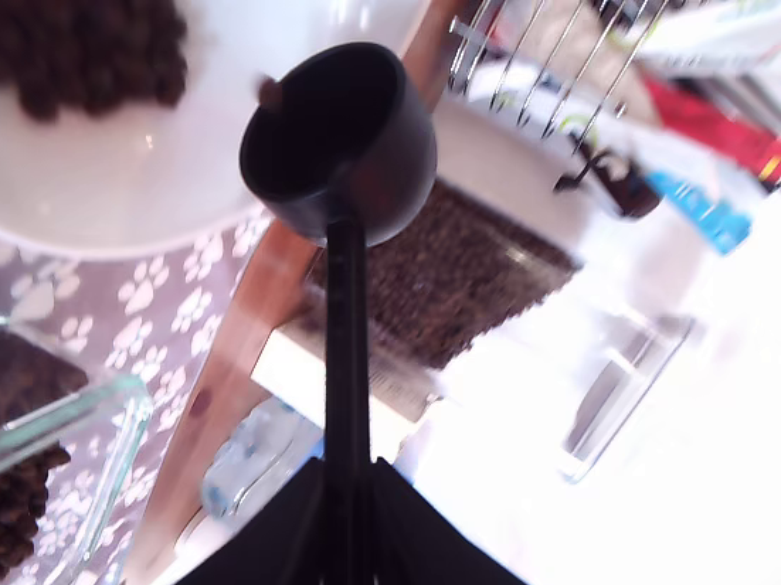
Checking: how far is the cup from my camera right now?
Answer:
17.1 cm
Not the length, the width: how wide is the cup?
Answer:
4.2 cm
